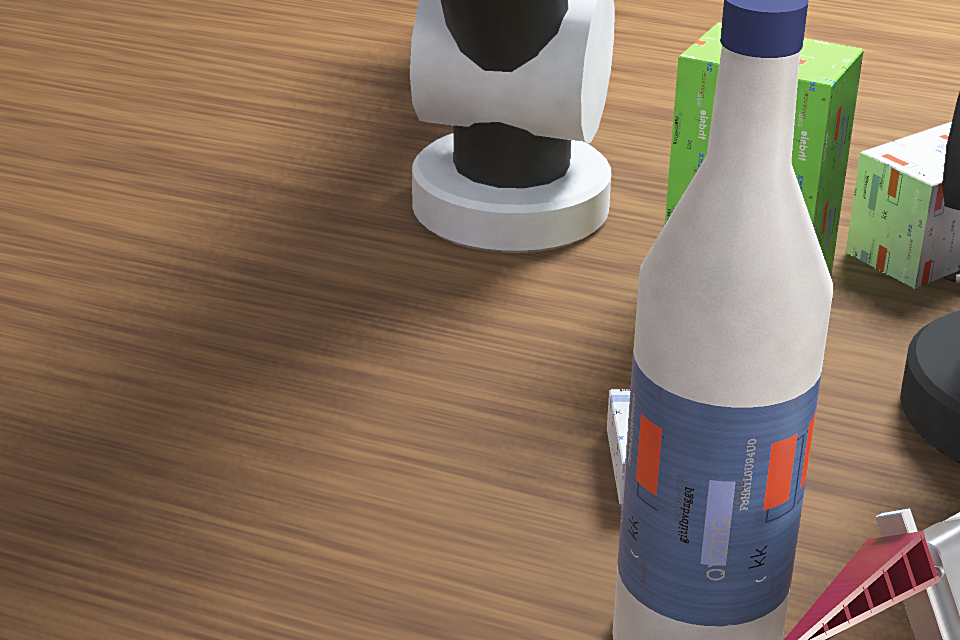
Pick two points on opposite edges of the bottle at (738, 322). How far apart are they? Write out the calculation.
True size ≈ 7.4 cm
Opposite edges: (636, 314), (827, 329)
Size in pixels = √((827 - 636)² + (329 - 314)²) = 192 px
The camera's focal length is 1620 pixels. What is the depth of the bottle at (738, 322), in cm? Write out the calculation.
Distance from the camera = focal length · true size / size in pixels = 1620 · 7.4 / 192 = 62.4 cm
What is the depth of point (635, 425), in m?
0.66
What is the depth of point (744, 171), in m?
0.60
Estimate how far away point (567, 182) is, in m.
1.06
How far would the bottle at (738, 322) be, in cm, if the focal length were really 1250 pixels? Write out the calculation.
Distance from the camera = focal length · true size / size in pixels = 1250 · 7.4 / 192 = 48.2 cm
